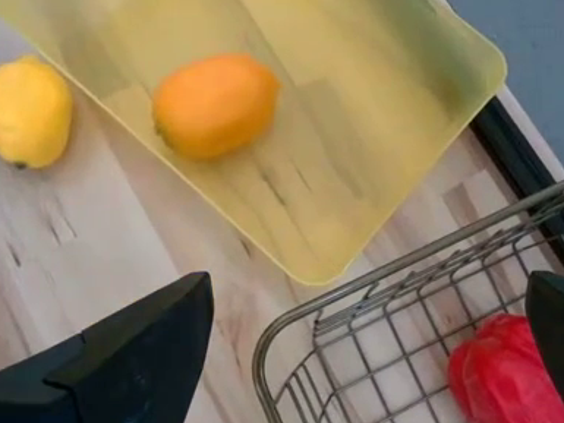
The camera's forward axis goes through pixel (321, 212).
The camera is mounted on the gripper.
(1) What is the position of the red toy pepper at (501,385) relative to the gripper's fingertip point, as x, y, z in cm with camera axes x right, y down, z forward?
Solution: (7.8, 6.9, 13.2)
